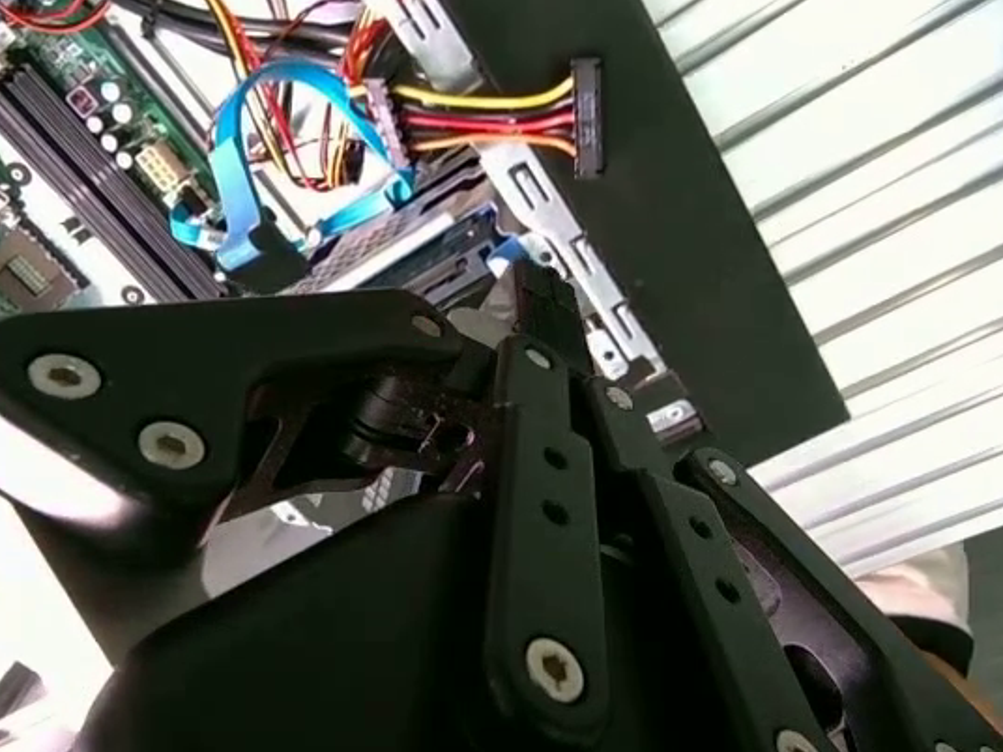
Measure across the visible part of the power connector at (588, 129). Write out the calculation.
Actual span ≈ 2.4 cm
Opposite edges: (586, 56), (590, 178)
Span in the image = √((590 - 586)² + (178 - 56)²) = 122 px
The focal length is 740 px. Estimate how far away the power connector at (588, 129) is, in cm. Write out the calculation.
Depth = focal length · actual span / span in the image = 740 · 2.4 / 122 = 14.6 cm
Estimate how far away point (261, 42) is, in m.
0.27
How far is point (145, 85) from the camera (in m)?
0.33
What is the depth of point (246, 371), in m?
0.09
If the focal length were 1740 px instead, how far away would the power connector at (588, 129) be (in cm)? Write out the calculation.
Depth = focal length · actual span / span in the image = 1740 · 2.4 / 122 = 34.2 cm
